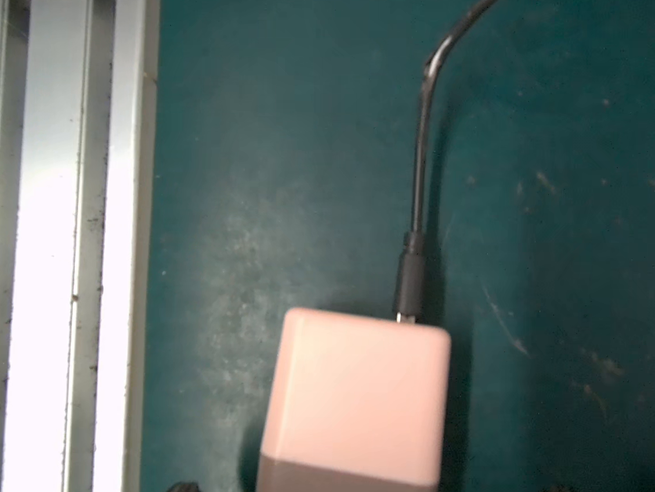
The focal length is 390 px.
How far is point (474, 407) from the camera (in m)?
0.112
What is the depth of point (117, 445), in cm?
11.6
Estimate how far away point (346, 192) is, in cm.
11.9
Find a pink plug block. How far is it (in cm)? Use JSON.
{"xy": [354, 421], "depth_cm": 8.8}
